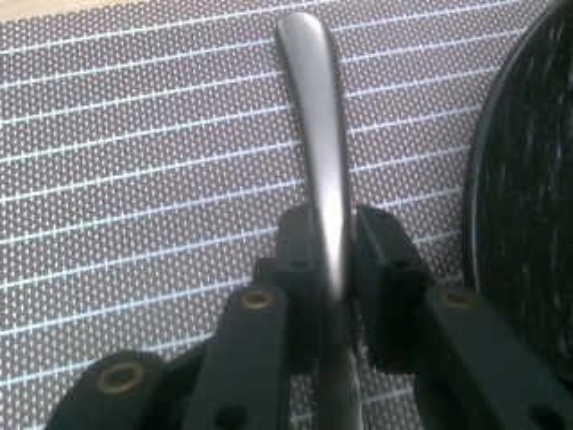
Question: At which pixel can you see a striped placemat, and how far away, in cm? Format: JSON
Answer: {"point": [97, 180], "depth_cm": 11.6}

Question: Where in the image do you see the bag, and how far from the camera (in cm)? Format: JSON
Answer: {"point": null, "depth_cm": null}

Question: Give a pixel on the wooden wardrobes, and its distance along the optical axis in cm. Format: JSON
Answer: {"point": null, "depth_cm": null}

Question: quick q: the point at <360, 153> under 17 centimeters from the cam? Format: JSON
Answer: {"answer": true}

